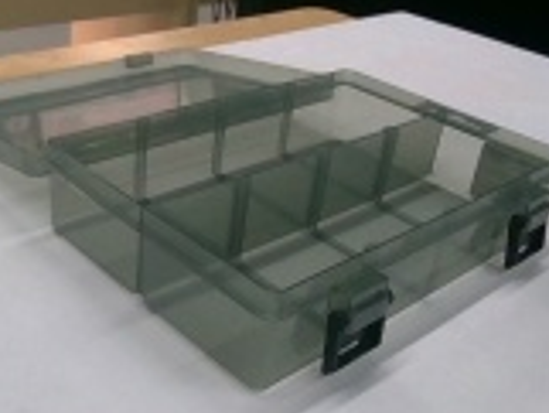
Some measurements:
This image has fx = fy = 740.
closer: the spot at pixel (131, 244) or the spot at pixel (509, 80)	The spot at pixel (131, 244)
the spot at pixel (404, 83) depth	21 inches
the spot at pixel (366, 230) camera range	14 inches
